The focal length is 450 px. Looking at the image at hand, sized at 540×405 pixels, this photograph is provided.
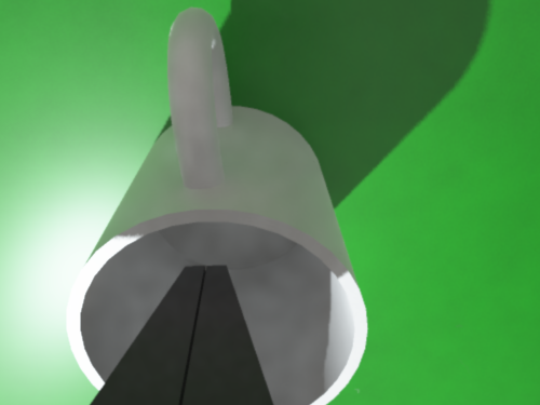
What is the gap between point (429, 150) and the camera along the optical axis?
0.17 m

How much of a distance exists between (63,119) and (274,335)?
107 mm

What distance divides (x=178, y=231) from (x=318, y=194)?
0.08 meters

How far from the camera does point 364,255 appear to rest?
19.4 cm

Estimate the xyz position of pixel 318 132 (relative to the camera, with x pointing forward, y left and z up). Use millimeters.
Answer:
(168, -18, 26)

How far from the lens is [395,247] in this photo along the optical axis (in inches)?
7.59

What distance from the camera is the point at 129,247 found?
0.493ft

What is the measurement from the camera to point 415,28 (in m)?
0.15

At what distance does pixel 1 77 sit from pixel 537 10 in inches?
7.22

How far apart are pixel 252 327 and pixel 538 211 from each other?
0.12 m

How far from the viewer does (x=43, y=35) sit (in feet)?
0.49

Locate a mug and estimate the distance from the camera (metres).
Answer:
(259,261), 0.189 metres

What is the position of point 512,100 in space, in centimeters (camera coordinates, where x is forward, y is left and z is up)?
(16.4, -8.7, 3.7)

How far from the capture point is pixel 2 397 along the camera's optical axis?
0.23 metres

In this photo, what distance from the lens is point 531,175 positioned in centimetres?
17.9
